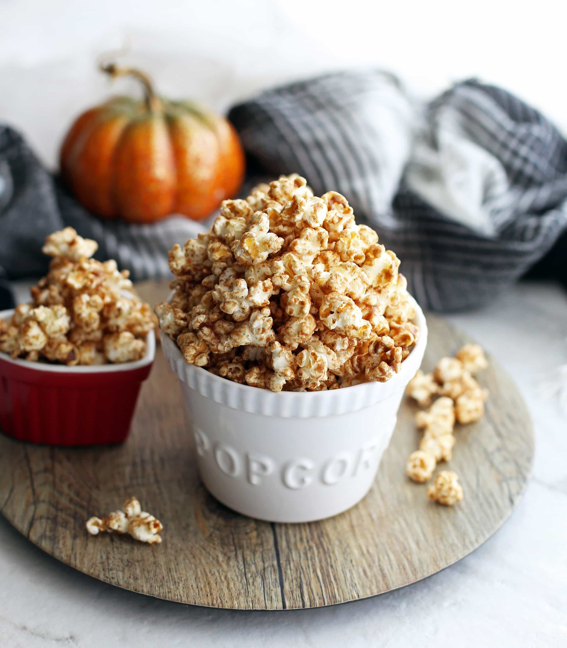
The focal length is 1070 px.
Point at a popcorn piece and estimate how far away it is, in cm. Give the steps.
Position in the image: (128, 523)
Edges: (87, 519), (162, 526)
Apparent size = sqrt((162 - 87)^2 + (526 - 519)^2) = 75 px
True size ≈ 3.6 cm
Depth = focal length * true size / apparent size = 1070 * 3.6 / 75 = 51.4 cm
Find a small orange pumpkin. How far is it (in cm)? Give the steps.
Position in the image: (151, 157)
Edges: (61, 150), (244, 166)
Apparent size = sqrt((244 - 61)^2 + (166 - 150)^2) = 184 px
True size ≈ 13.7 cm
Depth = focal length * true size / apparent size = 1070 * 13.7 / 184 = 79.7 cm
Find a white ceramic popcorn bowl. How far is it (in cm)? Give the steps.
Position in the image: (292, 438)
Edges: (196, 444), (391, 434)
Apparent size = sqrt((391 - 196)^2 + (444 - 434)^2) = 195 px
True size ≈ 9.1 cm
Depth = focal length * true size / apparent size = 1070 * 9.1 / 195 = 49.9 cm
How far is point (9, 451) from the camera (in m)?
0.560
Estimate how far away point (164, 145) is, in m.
0.793
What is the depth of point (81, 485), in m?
0.540
